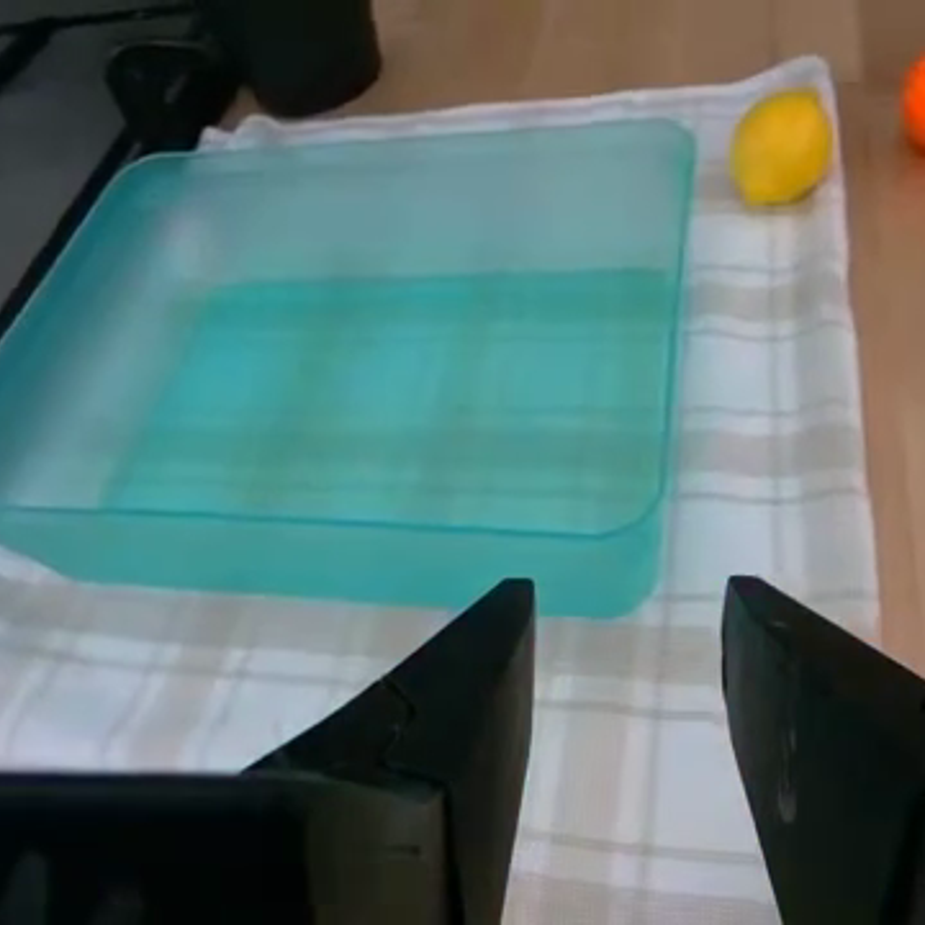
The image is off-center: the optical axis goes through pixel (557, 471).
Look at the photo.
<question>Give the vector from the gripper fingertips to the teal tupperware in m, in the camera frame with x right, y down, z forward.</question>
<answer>(-0.112, -0.051, 0.247)</answer>
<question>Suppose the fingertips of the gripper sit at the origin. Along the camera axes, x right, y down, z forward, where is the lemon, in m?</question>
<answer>(0.086, -0.162, 0.244)</answer>
